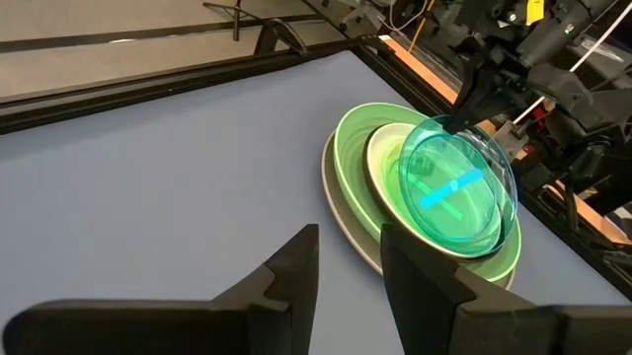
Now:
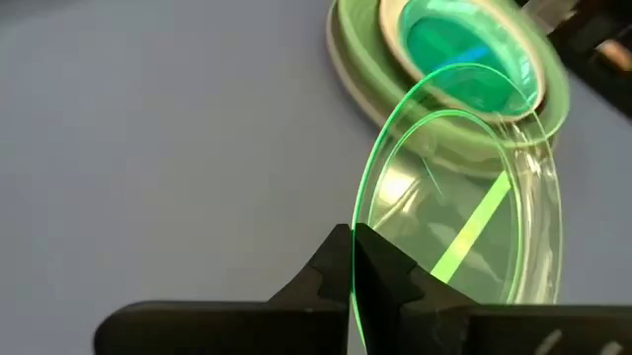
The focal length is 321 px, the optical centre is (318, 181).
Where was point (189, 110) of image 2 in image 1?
[196, 239]
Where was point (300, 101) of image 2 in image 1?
[294, 232]
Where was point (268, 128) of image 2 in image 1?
[264, 258]
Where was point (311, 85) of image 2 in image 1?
[304, 217]
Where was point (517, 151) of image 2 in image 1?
hidden
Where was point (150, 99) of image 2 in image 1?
[163, 227]
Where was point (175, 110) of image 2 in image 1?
[183, 239]
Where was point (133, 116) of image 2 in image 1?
[146, 244]
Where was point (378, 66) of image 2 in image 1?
[363, 206]
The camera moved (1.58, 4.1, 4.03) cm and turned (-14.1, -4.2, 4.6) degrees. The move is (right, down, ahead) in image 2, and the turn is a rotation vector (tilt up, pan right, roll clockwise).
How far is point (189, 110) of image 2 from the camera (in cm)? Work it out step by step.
Match in image 1: (196, 239)
Lens distortion: small
Corrected for the turn = (196, 239) rotated by (14.1, 4.2, -4.6) degrees = (226, 167)
Parallax in y = 167 − 110 = 57 px
Pixels from centre = 167 − 181 = -14 px
Depth = (focal length × move down − pixels from centre × move ahead) / parallax = (321 × 4.1 − (-14) × 4.03) / 57 = (1316.1 − (-56.42)) / 57 = 1372.52 / 57 = 24.1 cm
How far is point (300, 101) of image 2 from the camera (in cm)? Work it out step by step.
Match in image 1: (294, 232)
Lens distortion: small
Corrected for the turn = (294, 232) rotated by (14.1, 4.2, -4.6) degrees = (319, 153)
Parallax in y = 153 − 101 = 52 px
Pixels from centre = 153 − 181 = -28 px
Depth = (focal length × move down − pixels from centre × move ahead) / parallax = (321 × 4.1 − (-28) × 4.03) / 52 = (1316.1 − (-112.84)) / 52 = 1428.94 / 52 = 27.5 cm
